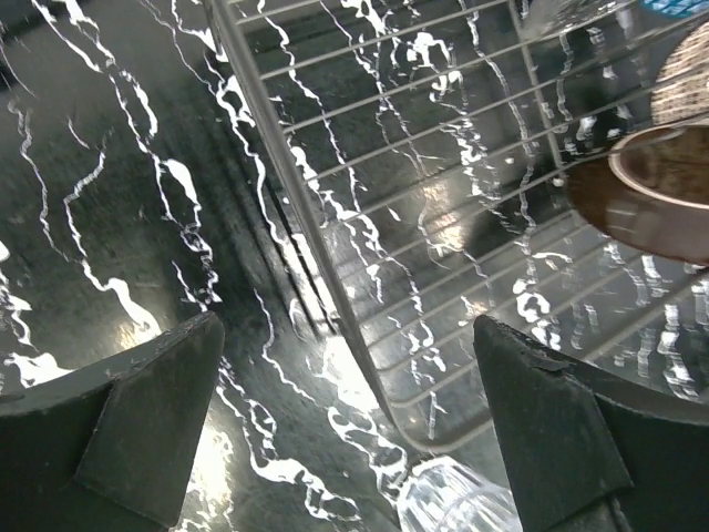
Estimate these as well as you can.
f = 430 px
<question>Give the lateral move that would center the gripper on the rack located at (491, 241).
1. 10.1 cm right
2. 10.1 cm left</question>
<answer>1</answer>
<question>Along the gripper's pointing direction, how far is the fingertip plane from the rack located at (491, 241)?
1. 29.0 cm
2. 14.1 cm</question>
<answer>2</answer>
